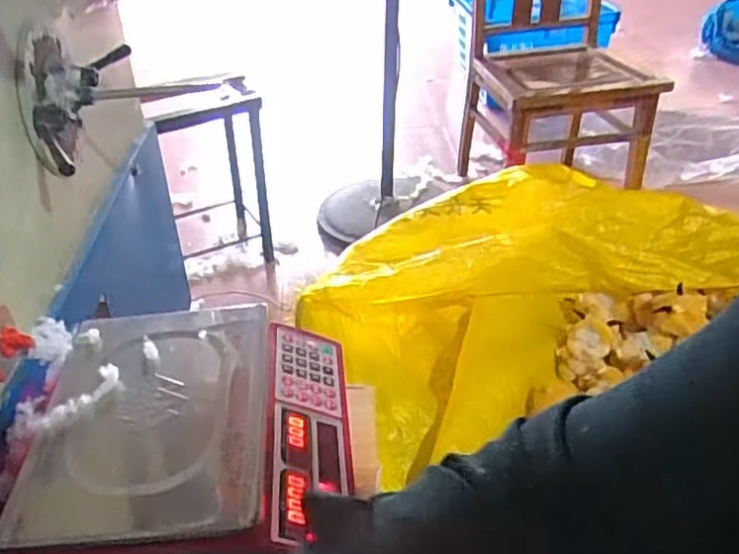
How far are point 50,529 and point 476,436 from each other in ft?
3.005

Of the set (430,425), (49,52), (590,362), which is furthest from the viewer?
(590,362)

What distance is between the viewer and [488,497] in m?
0.294

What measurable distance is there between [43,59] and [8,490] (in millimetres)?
501

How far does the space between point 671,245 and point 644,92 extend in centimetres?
43.9

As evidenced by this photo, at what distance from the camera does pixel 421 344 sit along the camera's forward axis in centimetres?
145.0

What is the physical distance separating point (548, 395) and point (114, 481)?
0.907m

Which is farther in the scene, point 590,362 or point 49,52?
point 590,362

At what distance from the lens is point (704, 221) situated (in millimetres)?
1626

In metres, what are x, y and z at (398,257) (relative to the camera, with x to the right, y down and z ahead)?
(0.060, -0.043, 1.438)

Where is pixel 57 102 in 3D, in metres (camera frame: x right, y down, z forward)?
(-0.375, -0.210, 0.740)

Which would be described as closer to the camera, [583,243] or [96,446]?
[96,446]

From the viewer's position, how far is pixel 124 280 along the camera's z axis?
4.927 ft

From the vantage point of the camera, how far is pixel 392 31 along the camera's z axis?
5.713 feet

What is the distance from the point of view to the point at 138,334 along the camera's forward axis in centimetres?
71.4

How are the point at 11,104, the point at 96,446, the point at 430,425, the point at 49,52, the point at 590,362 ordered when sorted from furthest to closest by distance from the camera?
the point at 590,362 → the point at 430,425 → the point at 49,52 → the point at 11,104 → the point at 96,446

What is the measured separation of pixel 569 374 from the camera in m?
1.428

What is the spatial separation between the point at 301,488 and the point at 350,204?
1.375 m

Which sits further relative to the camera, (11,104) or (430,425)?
(430,425)

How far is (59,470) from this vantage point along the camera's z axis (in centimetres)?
57.5

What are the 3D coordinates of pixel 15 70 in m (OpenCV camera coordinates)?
(-0.400, -0.233, 0.688)

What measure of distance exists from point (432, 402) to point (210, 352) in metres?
0.683

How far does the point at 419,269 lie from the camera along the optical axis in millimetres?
1323
